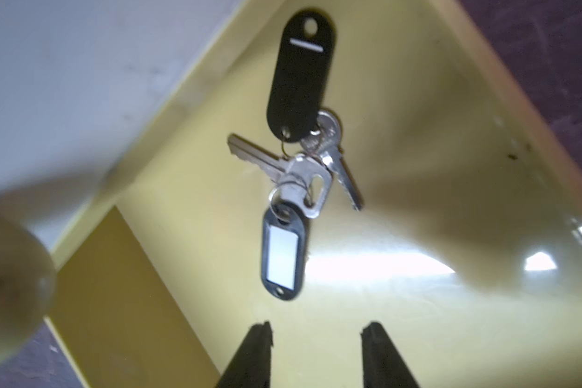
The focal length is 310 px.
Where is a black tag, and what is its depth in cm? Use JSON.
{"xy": [301, 75], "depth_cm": 12.6}
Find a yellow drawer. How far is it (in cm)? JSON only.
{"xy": [451, 326], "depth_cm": 12.9}
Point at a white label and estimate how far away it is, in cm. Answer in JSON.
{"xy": [281, 254], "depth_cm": 15.2}
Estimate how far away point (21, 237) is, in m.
0.07
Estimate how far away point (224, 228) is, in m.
0.17
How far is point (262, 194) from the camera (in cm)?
15.0
